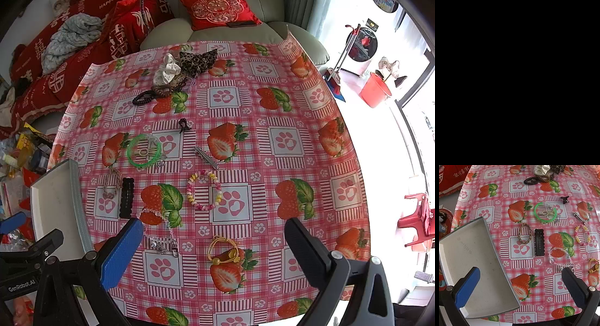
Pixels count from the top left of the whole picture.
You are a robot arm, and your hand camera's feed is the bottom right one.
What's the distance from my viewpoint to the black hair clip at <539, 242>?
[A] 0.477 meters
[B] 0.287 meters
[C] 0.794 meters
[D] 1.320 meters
B
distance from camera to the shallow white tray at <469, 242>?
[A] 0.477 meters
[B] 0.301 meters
B
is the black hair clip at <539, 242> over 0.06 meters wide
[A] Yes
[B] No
B
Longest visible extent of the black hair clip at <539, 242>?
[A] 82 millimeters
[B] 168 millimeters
A
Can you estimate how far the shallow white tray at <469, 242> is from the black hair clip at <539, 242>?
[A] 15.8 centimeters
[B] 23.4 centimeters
B
